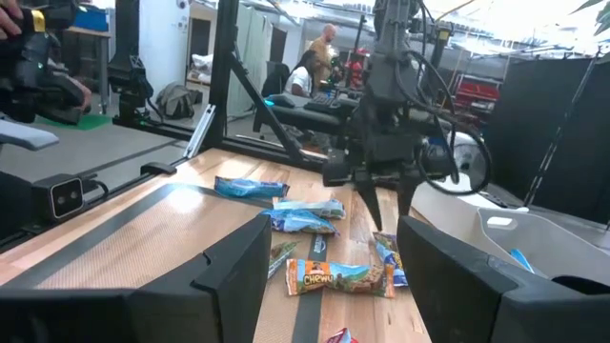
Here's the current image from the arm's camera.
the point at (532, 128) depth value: 356 cm
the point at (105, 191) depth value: 46 cm
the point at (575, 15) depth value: 348 cm
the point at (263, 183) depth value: 58 cm
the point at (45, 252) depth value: 33 cm
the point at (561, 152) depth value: 351 cm
